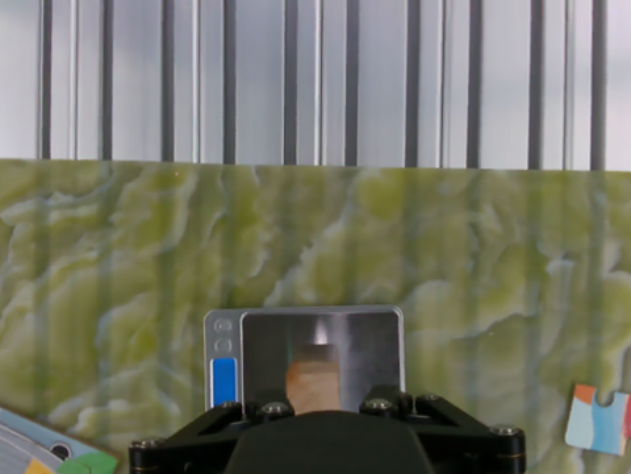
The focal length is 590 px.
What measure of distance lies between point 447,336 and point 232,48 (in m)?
0.24

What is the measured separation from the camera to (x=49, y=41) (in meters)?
0.40

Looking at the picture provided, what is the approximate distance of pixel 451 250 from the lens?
38.9 centimetres

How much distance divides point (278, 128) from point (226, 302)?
12.0 centimetres

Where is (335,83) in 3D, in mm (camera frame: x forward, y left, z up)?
(394, -14, 101)

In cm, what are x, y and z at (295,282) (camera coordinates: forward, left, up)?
(39.2, 1.3, -3.0)

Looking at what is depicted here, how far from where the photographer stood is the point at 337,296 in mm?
392

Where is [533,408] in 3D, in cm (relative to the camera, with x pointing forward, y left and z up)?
(38.8, -14.4, -11.3)

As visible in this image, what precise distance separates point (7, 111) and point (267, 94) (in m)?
0.17

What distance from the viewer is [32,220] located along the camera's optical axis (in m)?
0.40

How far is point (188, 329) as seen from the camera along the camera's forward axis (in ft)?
1.29

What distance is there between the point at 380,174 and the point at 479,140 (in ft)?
0.23

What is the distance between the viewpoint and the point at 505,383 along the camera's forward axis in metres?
0.39

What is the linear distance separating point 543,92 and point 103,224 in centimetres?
30.3

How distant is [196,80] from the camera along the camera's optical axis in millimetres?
396

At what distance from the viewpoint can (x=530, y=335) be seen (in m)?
0.39

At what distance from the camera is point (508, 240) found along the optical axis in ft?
1.27

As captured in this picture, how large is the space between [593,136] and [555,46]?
0.210 feet
